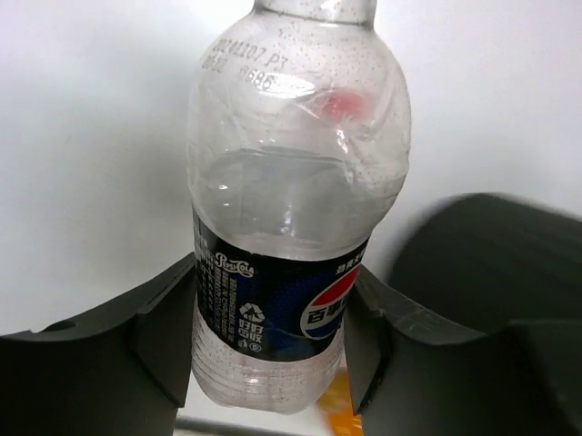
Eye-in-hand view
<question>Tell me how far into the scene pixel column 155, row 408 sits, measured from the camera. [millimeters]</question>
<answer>About 90 millimeters from the camera.</answer>
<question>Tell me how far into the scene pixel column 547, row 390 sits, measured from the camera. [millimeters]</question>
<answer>About 34 millimeters from the camera.</answer>
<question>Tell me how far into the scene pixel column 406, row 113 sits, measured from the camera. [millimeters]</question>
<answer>About 272 millimeters from the camera.</answer>
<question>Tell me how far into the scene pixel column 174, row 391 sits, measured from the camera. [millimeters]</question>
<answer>About 105 millimeters from the camera.</answer>
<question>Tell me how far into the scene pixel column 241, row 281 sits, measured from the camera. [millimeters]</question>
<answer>About 100 millimeters from the camera.</answer>
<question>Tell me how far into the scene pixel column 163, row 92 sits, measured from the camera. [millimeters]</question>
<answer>About 233 millimeters from the camera.</answer>
